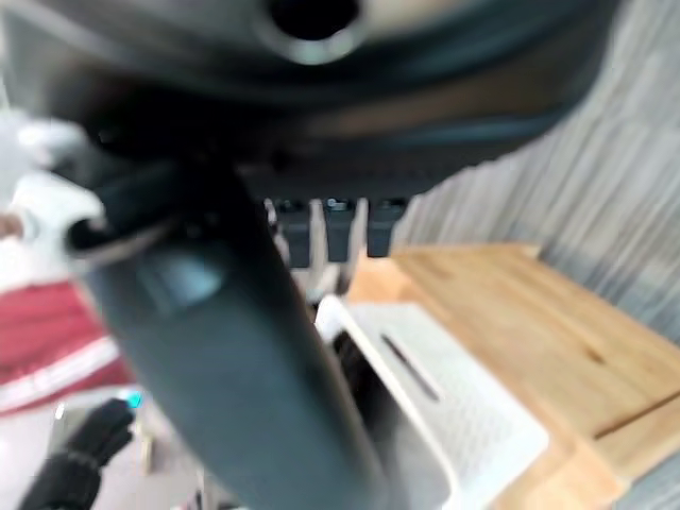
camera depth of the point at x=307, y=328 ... 6.2 cm
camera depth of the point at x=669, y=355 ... 42.3 cm
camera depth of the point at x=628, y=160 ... 62.0 cm
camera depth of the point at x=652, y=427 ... 30.7 cm
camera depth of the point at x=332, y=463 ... 6.7 cm
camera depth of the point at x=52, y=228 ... 12.9 cm
